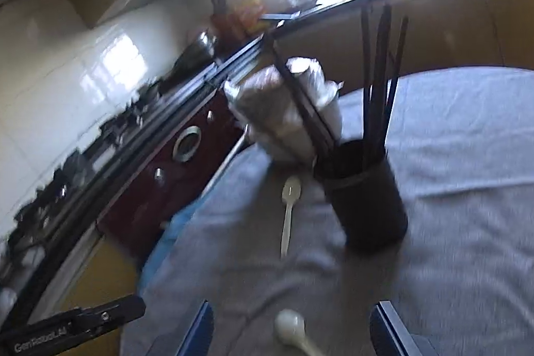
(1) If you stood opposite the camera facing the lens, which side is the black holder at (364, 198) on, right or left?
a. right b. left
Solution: b.
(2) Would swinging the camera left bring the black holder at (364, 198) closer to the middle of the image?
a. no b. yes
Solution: a.
